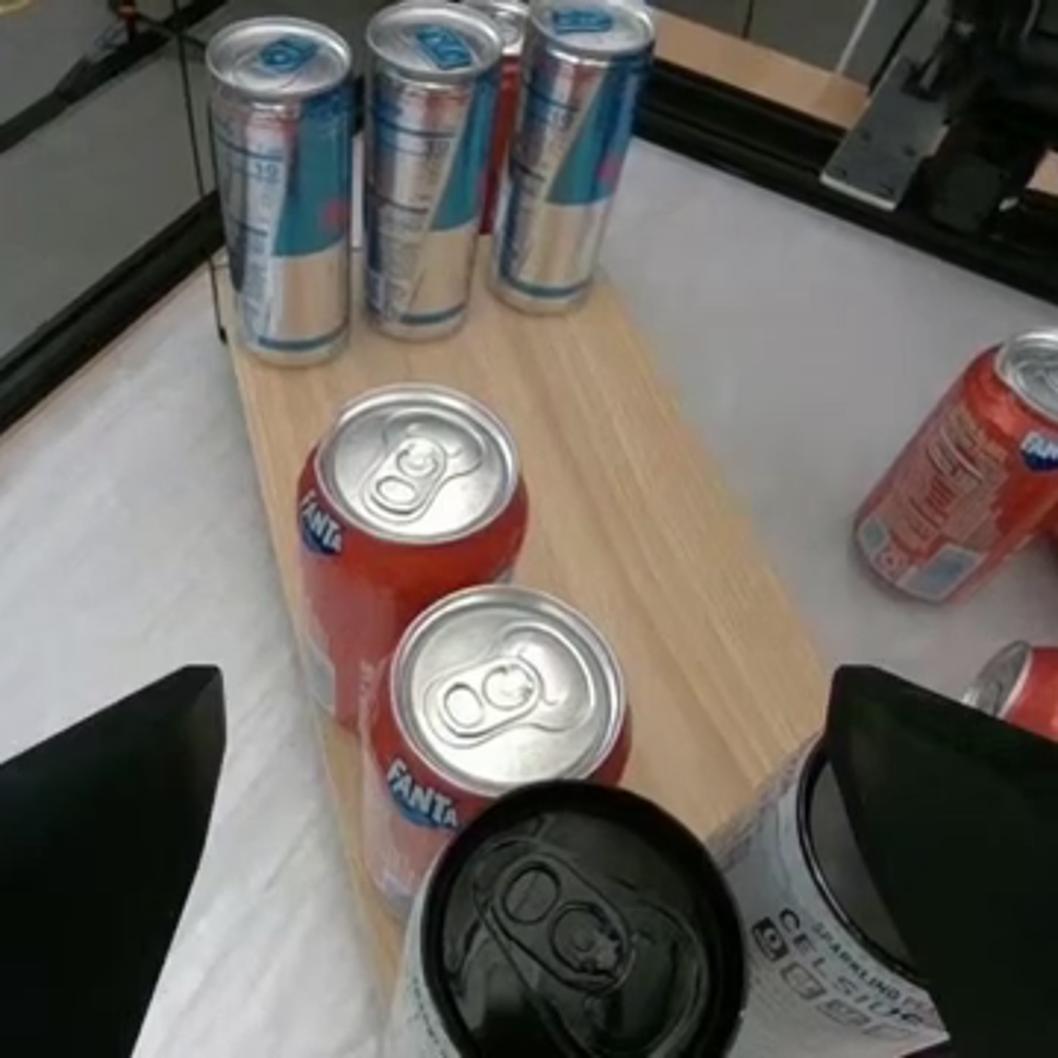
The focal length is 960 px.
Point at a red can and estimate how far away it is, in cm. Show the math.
Location: (1021, 439)
Edges: (939, 407), (1047, 515)
Size in pixels = √((1047 − 939)² + (515 − 407)²) = 153 px
Real size ≈ 5.9 cm
Distance = focal length × real size ÷ size in pixels = 960 × 5.9 ÷ 153 = 37.0 cm
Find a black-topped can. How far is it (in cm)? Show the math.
Location: (577, 936)
Edges: (412, 919), (739, 919)
Size in pixels = 739 − 412 = 327 px
Real size ≈ 5.5 cm
Distance = focal length × real size ÷ size in pixels = 960 × 5.5 ÷ 327 = 16.1 cm
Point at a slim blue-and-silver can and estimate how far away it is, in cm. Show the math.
Location: (277, 57)
Edges: (218, 191), (348, 191)
Size in pixels = 348 − 218 = 130 px
Real size ≈ 5.0 cm
Distance = focal length × real size ÷ size in pixels = 960 × 5.0 ÷ 130 = 36.9 cm
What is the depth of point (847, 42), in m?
0.86
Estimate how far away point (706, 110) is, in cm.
65.6
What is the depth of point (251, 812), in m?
0.36
